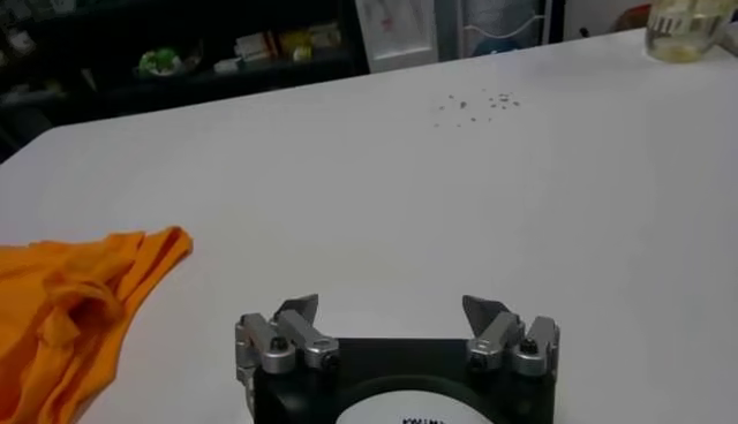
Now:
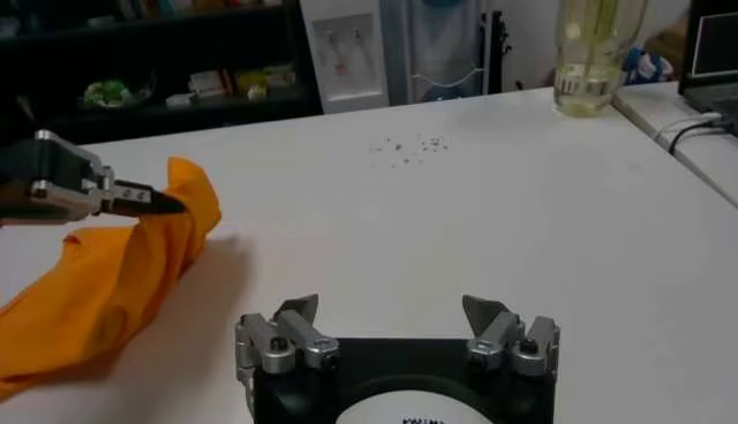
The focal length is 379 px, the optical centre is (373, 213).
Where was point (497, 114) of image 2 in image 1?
[574, 64]
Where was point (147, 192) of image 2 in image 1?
moved
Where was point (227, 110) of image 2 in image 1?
[273, 73]
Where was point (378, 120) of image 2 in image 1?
[438, 76]
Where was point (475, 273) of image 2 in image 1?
[559, 242]
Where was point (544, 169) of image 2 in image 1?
[635, 125]
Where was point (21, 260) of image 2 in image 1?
[100, 226]
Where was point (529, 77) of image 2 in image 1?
[596, 23]
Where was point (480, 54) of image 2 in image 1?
[540, 1]
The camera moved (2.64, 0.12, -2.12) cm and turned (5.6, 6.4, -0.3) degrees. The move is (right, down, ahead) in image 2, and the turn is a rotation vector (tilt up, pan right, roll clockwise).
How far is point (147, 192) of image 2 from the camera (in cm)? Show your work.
Match in image 1: it moved, so can't triangulate
Estimated depth ≈ 28.4 cm
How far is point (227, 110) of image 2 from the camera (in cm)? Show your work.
Match in image 1: (273, 73)
Lens distortion: small
Without the rotation = (273, 73) rotated by (-5.6, -6.4, 0.3) degrees = (231, 109)
Disparity in x = 231 - 227 = 4 px, too small to triangulate
Estimated depth ≈ 177.8 cm
